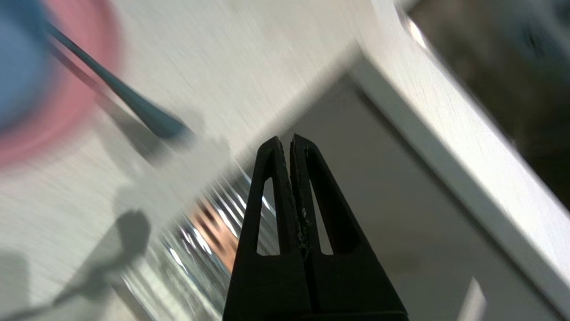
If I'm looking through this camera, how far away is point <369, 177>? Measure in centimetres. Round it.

54 centimeters

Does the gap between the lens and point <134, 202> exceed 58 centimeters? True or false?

false

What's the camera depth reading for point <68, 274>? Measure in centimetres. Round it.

23 centimeters

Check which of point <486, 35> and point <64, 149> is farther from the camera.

point <486, 35>

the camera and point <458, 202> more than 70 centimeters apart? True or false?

false

